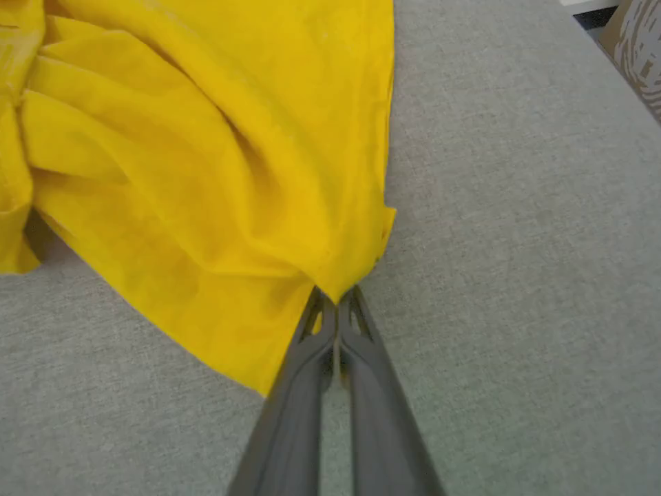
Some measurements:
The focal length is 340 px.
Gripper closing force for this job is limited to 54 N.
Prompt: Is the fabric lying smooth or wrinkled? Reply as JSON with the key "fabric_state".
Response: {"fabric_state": "wrinkled"}

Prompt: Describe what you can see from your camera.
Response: A bright yellow piece of cloth lies in loose folds on a plain grey surface, with part of it pinched at the tips of my gripper. The gripper's dark fingers come in from the bottom of the view. At the top right corner, part of a brownish item with a pale pattern can be seen beyond the edge of the surface.

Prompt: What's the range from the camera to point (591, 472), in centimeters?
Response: about 11.5 cm

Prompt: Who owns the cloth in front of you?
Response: I can't tell who owns it from the photo.

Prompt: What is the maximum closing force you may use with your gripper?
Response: The maximum closing force is 54 N.

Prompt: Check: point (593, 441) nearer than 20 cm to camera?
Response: yes

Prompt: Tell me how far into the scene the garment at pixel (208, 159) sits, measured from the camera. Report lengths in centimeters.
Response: about 13.3 cm

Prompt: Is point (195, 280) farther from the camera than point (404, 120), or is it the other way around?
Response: point (404, 120)

